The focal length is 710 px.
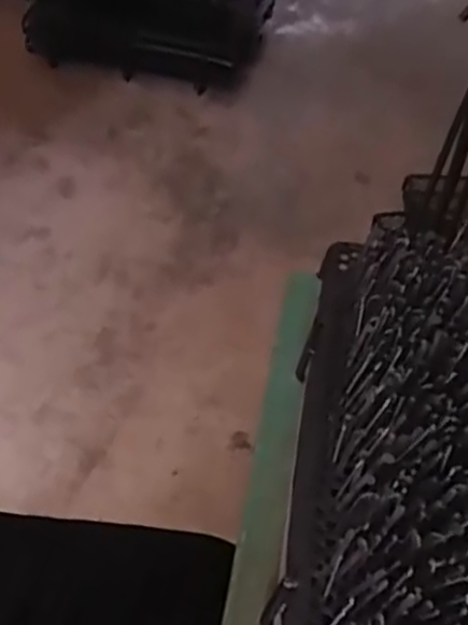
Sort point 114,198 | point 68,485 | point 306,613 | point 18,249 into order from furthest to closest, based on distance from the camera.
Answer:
point 114,198 → point 18,249 → point 68,485 → point 306,613

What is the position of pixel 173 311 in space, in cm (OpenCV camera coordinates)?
(-13.2, -0.2, 154.3)

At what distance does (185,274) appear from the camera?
1661mm

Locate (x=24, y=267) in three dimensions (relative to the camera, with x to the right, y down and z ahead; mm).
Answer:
(-481, -104, 1603)

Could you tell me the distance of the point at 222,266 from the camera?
1.661 m

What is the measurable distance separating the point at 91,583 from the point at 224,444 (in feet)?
2.116

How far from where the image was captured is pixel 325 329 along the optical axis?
56.1 centimetres

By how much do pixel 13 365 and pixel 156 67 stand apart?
1.276 metres

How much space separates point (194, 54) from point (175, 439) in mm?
1273

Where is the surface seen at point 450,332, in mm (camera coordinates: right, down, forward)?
(146, 14, 504)

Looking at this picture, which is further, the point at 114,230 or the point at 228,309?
the point at 114,230

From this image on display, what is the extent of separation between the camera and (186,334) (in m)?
1.472

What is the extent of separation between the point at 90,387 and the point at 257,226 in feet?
1.999

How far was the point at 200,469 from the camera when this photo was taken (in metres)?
1.262

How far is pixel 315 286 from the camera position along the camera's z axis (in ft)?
2.449

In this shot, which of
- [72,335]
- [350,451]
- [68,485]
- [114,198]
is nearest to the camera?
[350,451]

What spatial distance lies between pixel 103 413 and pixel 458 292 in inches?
36.23

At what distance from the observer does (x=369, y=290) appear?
0.528 meters

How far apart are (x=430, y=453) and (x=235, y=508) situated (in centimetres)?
83.3

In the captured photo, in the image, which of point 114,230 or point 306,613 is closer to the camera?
point 306,613

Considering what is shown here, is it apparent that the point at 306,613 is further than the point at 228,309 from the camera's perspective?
No

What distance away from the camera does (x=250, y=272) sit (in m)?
1.640

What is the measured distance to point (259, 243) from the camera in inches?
66.88
